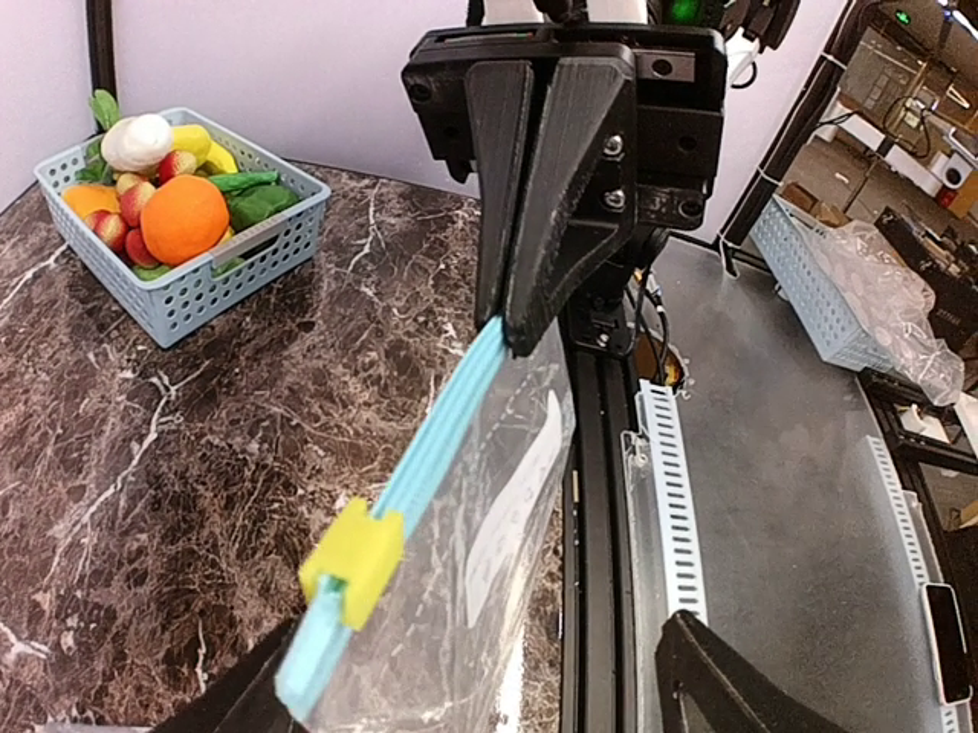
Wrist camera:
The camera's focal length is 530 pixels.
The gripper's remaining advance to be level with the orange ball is 29.9 centimeters.
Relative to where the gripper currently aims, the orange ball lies 22.6 centimeters left and 5.0 centimeters up.
